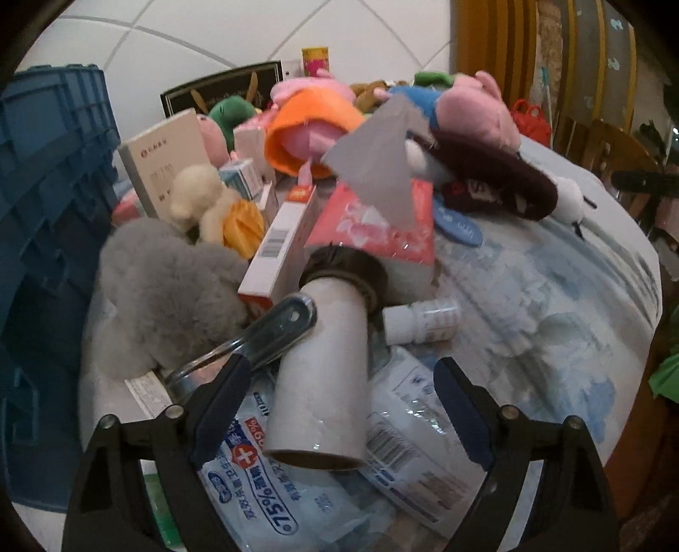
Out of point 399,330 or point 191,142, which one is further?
point 191,142

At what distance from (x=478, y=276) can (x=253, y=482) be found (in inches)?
8.73

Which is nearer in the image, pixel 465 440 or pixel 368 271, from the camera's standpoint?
pixel 465 440

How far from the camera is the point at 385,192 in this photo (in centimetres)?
13.2

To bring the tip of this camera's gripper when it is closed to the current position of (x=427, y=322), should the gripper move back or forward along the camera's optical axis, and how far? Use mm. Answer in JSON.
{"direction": "forward", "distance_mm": 23}

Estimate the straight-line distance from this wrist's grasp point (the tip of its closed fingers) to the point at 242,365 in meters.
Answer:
0.051

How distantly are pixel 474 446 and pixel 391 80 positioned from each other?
981mm

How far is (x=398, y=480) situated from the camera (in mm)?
104

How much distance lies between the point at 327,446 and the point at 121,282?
0.471ft

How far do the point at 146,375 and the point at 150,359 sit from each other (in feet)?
0.059

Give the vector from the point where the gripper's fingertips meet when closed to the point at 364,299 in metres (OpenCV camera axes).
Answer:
(0.015, -0.028, 0.025)

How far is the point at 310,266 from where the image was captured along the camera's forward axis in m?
0.157

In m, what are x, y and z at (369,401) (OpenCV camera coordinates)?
(0.016, 0.062, 0.131)

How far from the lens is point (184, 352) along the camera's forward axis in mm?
124

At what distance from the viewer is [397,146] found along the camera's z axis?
10.9 centimetres

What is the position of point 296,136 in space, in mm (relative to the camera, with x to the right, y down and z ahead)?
(-44, -155, 232)

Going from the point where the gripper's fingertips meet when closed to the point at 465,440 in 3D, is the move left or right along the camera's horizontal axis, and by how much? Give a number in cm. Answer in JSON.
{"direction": "right", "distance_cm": 4.4}

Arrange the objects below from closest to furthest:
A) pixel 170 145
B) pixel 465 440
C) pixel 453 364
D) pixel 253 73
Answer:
pixel 465 440 < pixel 453 364 < pixel 170 145 < pixel 253 73

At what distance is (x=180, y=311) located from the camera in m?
0.123

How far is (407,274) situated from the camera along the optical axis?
0.163m

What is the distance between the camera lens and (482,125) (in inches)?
7.87

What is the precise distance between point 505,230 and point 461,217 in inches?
2.34

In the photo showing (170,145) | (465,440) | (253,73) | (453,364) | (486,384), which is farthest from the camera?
(253,73)

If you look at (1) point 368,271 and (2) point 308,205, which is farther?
(2) point 308,205

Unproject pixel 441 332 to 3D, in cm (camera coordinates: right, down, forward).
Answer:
(6.4, 2.8, 15.4)

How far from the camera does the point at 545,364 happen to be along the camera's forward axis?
0.146 meters

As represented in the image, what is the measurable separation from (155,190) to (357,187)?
18.0 cm
